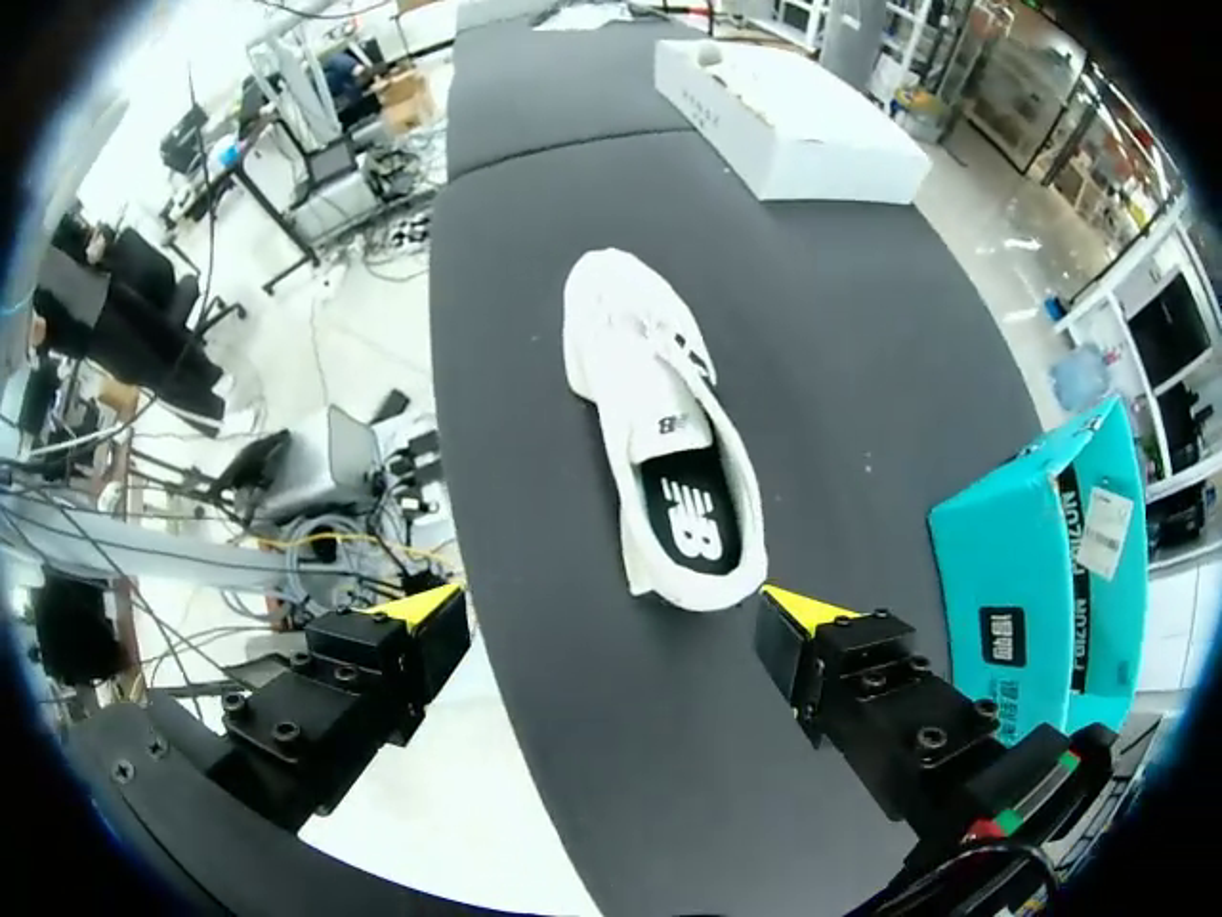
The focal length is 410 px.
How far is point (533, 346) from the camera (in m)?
0.349
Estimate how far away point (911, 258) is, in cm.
37.9
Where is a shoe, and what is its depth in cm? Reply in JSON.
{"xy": [659, 449], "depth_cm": 22.9}
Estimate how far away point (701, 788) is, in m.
0.241
